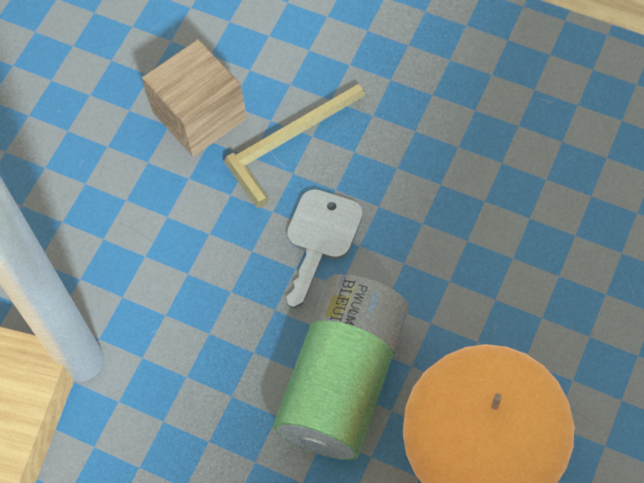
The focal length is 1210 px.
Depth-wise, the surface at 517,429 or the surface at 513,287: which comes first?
surface at 517,429
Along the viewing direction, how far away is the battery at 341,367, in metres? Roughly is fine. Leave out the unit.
0.43
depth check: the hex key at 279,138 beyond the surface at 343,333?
yep
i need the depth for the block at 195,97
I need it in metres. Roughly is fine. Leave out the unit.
0.49
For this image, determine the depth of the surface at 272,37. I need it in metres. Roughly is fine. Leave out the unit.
0.53
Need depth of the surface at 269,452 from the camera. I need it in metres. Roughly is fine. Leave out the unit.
0.45
